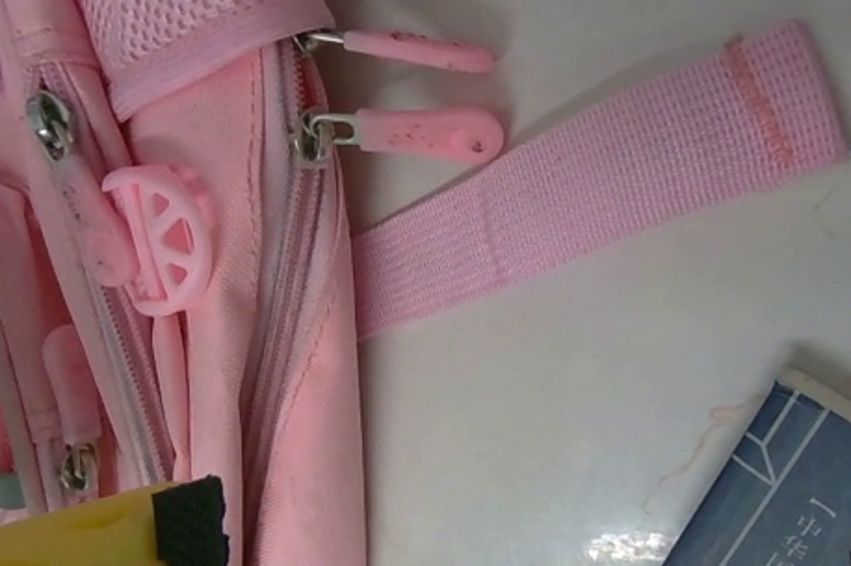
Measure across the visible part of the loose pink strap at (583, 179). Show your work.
Physical size ≈ 2.6 cm
Opposite edges: (562, 123), (607, 243)
Size in pixels = √((607 − 562)² + (243 − 123)²) = 128 px
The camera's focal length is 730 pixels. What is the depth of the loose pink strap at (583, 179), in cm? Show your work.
Depth = focal length × physical size ÷ size in pixels = 730 × 2.6 ÷ 128 = 14.8 cm
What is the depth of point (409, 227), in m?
0.176
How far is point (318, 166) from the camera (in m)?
0.161
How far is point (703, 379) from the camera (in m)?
0.143
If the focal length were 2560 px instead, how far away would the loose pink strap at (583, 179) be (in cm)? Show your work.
Depth = focal length × physical size ÷ size in pixels = 2560 × 2.6 ÷ 128 = 52.0 cm
